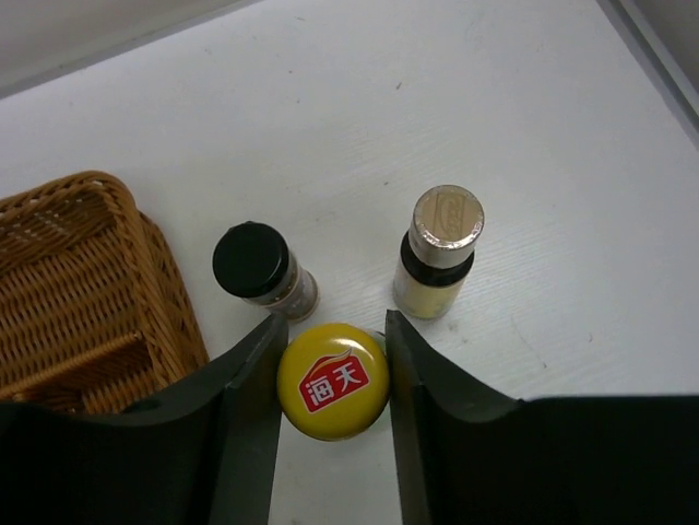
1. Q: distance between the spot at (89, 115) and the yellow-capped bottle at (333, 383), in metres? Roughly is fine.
about 0.40 metres
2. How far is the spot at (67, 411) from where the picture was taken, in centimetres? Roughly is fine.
about 30 centimetres
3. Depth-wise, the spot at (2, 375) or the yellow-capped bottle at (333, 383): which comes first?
the yellow-capped bottle at (333, 383)
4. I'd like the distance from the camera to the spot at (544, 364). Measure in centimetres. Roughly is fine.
about 30 centimetres
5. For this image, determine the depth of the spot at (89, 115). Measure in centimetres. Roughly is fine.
about 39 centimetres
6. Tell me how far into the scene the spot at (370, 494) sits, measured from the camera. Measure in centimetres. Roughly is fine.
about 28 centimetres
